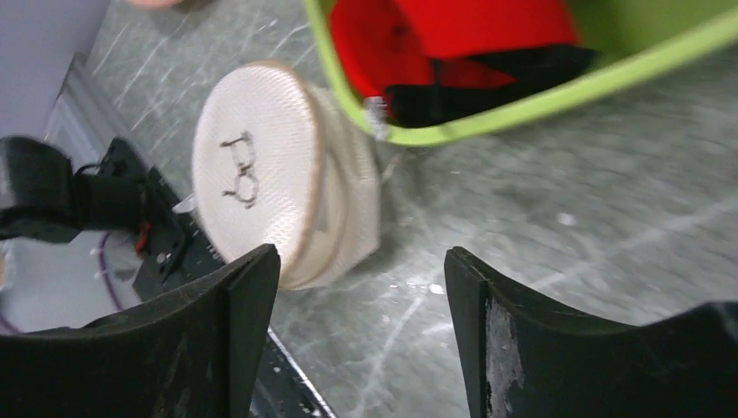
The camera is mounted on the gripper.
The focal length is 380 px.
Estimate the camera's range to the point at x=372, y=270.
Estimated at 288 millimeters.
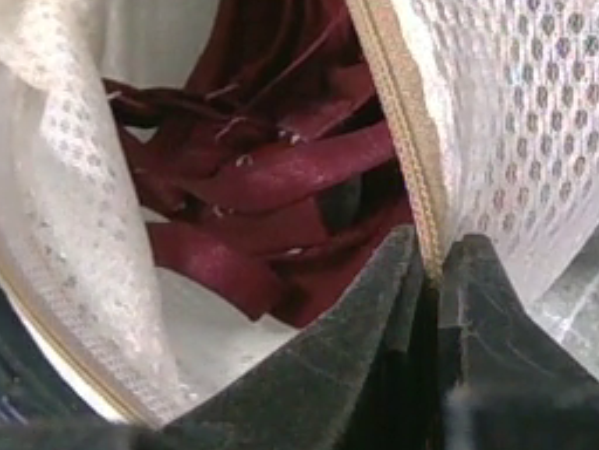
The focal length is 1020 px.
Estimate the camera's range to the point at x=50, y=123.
Estimated at 225 millimeters.
